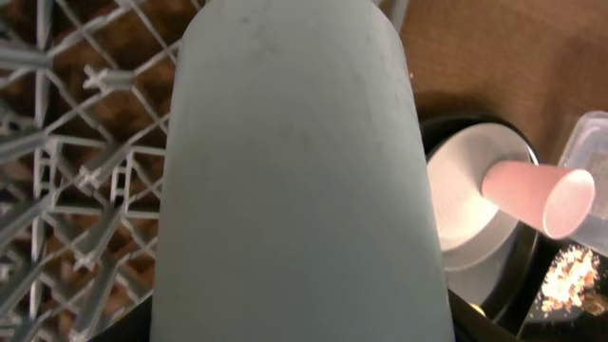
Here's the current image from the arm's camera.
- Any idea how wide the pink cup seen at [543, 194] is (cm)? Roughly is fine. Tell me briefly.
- Looks like 7 centimeters.
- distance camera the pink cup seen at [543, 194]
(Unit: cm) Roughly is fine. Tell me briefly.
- Around 31 centimeters.
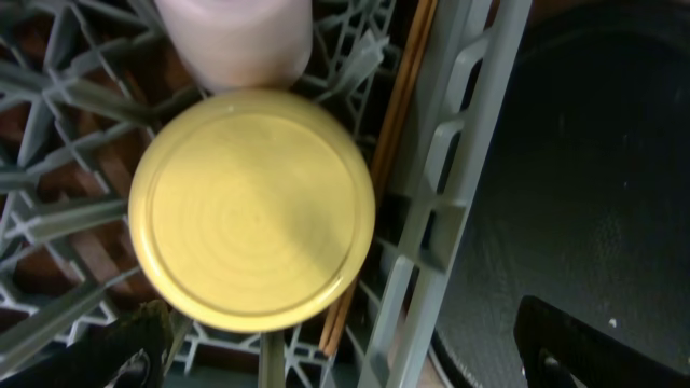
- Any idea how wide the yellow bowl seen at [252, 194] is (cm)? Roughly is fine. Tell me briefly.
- Looks like 9 centimeters.
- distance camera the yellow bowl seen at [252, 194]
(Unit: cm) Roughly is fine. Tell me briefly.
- Around 14 centimeters.
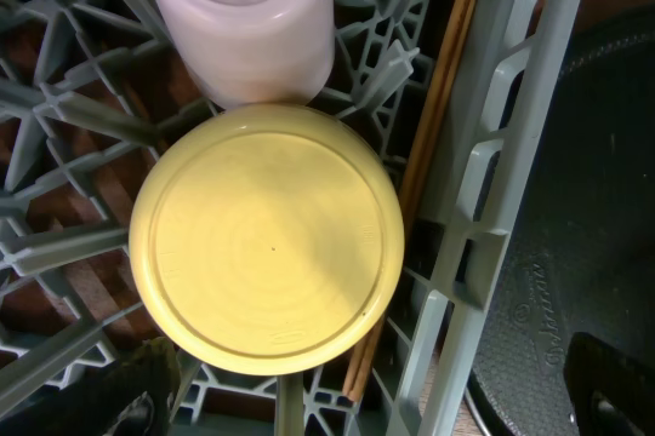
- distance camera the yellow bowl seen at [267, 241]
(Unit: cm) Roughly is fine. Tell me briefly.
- Around 14 centimeters.
